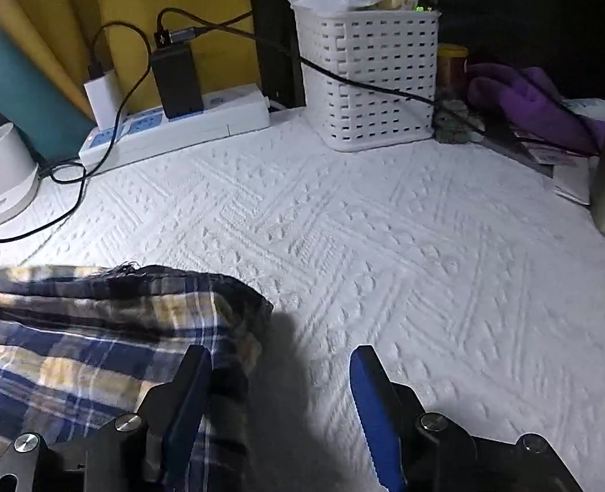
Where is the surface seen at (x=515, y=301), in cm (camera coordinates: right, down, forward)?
(11.6, 2.8, 16.5)

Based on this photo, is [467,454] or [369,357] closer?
[467,454]

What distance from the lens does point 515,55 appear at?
291 millimetres

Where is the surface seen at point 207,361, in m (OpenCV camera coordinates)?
(-0.030, 0.037, 0.106)

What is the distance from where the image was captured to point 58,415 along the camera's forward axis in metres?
0.10

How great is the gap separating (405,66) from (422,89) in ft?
0.09

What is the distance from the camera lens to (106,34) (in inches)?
10.31

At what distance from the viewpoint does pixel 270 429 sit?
0.13m

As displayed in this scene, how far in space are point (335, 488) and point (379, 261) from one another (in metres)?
0.12

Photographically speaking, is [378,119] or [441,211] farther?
[378,119]

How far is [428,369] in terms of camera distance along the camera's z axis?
5.72 inches

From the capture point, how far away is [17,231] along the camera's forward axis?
24.9 centimetres

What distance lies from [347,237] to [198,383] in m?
0.14

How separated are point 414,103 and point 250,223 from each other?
0.16 metres

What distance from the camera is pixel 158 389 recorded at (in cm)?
8.7

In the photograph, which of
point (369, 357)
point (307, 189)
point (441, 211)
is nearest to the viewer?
point (369, 357)

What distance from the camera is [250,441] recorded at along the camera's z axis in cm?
12.9
